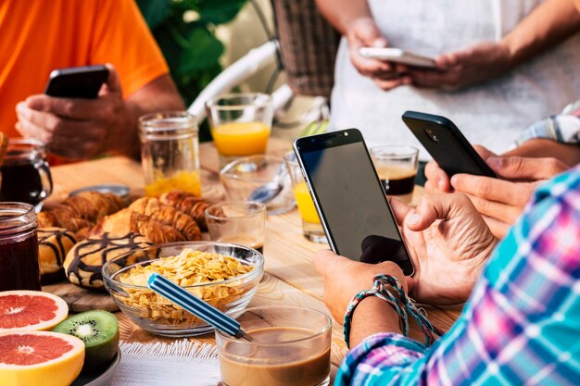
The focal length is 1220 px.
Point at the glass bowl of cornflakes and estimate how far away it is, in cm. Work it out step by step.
Pixel: (190, 273)
Endpoints: (108, 292), (262, 273)
Size in the image = √((262 − 108)² + (292 − 273)²) = 155 px
Actual size ≈ 13.3 cm
Distance from the camera = focal length × actual size ÷ size in the image = 1220 × 13.3 ÷ 155 = 104.7 cm
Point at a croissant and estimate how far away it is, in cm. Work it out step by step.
Pixel: (136, 227)
Endpoints: (99, 221), (184, 238)
Size in the image = √((184 − 99)² + (238 − 221)²) = 87 px
Actual size ≈ 8.6 cm
Distance from the camera = focal length × actual size ÷ size in the image = 1220 × 8.6 ÷ 87 = 120.6 cm
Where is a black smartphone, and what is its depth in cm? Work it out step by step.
Pixel: (351, 197)
Endpoints: (316, 136), (405, 273)
Size in the image = √((405 − 316)² + (273 − 136)²) = 163 px
Actual size ≈ 15.1 cm
Distance from the camera = focal length × actual size ÷ size in the image = 1220 × 15.1 ÷ 163 = 113.0 cm
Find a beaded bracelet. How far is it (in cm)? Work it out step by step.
Pixel: (396, 304)
Endpoints: (355, 295), (442, 331)
Size in the image = √((442 − 355)² + (331 − 295)²) = 94 px
Actual size ≈ 7.4 cm
Distance from the camera = focal length × actual size ÷ size in the image = 1220 × 7.4 ÷ 94 = 96.0 cm
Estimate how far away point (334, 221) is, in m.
1.11
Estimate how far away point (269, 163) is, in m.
1.45
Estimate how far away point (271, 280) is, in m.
1.18
